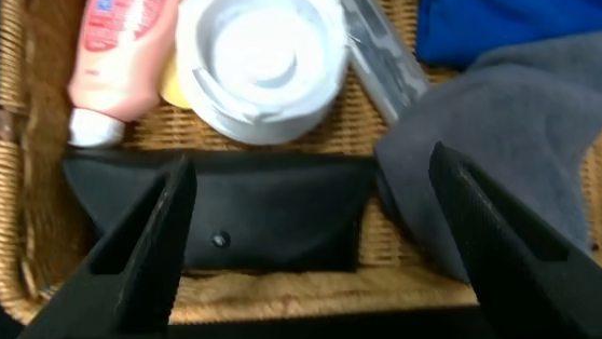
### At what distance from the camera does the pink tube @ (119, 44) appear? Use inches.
7.8

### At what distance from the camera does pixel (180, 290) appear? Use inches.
7.2

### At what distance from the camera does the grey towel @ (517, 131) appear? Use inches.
6.9

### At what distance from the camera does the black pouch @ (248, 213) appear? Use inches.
7.5

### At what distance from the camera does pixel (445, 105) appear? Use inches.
7.4

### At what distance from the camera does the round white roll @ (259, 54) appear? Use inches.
6.9

